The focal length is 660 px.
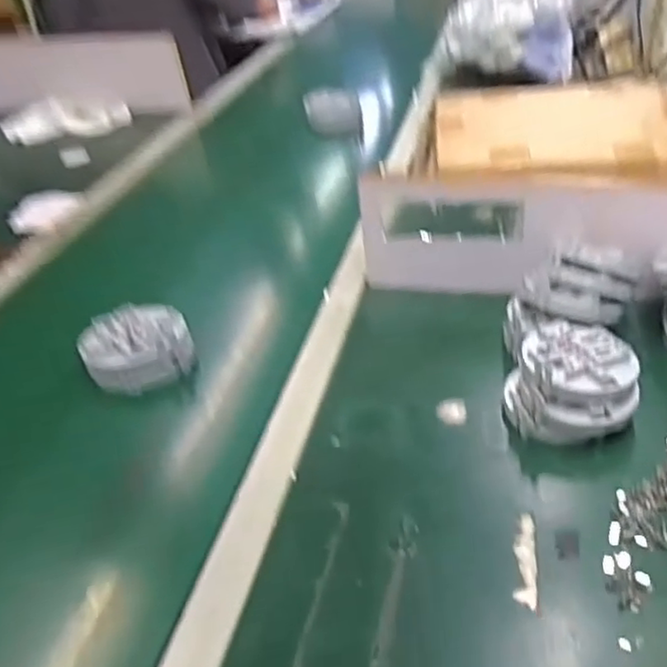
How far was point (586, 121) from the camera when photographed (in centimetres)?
100.1

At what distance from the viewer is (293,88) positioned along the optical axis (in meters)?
2.279

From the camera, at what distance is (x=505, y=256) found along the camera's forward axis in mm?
727

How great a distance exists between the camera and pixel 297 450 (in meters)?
0.578

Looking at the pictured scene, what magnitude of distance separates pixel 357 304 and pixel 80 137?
815 millimetres

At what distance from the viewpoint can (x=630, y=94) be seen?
0.996m

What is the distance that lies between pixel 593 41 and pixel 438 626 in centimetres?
146.6

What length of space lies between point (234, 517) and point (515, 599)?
225 millimetres

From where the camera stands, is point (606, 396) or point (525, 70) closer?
point (606, 396)

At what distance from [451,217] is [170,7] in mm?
1355

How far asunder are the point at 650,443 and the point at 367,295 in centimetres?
36.0

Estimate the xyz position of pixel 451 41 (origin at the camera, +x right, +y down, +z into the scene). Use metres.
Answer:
(0.261, -0.604, 1.424)

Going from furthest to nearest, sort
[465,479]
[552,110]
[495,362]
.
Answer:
1. [552,110]
2. [495,362]
3. [465,479]

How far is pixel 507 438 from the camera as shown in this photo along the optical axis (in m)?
0.559

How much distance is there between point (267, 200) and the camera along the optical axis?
2.433 metres

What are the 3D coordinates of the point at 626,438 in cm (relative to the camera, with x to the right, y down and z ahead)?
(26.1, 9.3, 54.0)

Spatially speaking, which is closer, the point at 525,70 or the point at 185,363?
the point at 185,363

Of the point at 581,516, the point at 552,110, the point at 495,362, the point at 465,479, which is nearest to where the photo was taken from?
the point at 581,516

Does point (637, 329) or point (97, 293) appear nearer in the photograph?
point (637, 329)

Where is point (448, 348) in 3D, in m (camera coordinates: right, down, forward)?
(0.125, 0.018, 0.685)

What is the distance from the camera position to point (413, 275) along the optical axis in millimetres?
761

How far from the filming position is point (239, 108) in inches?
86.65

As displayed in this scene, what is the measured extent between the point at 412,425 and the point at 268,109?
6.152ft
